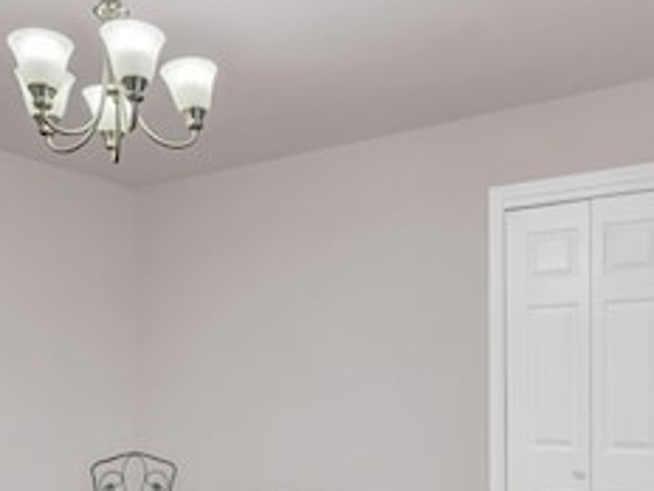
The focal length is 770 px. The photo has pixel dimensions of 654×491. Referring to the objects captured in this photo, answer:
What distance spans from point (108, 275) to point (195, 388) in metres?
0.90

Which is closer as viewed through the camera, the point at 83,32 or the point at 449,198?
the point at 83,32

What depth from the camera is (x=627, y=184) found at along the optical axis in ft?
10.9

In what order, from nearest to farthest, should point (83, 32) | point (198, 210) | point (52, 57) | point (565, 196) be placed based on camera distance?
point (52, 57), point (83, 32), point (565, 196), point (198, 210)

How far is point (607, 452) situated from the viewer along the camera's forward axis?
319cm

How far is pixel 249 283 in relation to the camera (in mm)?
4464

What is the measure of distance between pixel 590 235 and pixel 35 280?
3.00m

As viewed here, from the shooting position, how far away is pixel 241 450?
434cm

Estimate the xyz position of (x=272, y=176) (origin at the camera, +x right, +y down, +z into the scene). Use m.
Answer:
(-0.30, -0.35, 4.48)

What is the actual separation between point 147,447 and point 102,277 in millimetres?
1088

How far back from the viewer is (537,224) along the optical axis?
3536 millimetres

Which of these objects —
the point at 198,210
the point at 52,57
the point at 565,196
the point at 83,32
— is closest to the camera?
the point at 52,57

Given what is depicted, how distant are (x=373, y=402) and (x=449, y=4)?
1.96m

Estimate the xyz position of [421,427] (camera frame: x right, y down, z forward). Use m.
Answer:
(0.47, 0.91, 3.71)

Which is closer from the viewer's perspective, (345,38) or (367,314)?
(345,38)

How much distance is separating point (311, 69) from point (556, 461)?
77.3 inches

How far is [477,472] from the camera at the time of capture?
350 cm

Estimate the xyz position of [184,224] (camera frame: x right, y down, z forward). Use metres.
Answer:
(-0.86, -0.09, 4.83)

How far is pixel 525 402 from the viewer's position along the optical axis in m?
3.43

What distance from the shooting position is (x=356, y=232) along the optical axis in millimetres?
4095

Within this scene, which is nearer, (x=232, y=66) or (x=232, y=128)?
(x=232, y=66)

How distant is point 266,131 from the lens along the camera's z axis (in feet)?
13.1

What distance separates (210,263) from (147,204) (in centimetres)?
69
